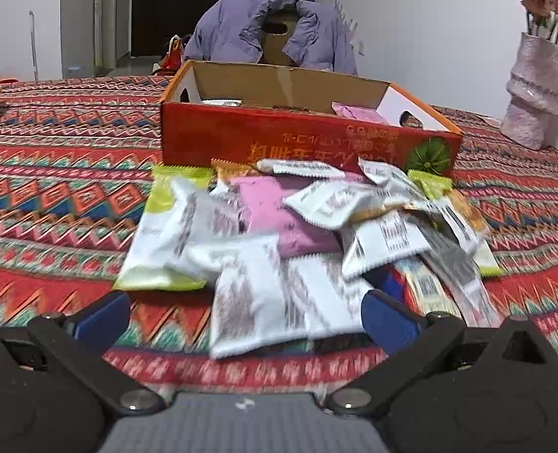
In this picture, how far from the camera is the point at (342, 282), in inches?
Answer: 9.2 in
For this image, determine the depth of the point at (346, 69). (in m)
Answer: 1.213 m
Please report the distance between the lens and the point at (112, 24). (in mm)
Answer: 3256 mm
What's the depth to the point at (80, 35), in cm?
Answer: 244.4 cm
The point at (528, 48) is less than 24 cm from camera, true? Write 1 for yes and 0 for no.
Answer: 0
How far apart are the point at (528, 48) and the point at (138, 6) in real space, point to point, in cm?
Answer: 459.7 cm
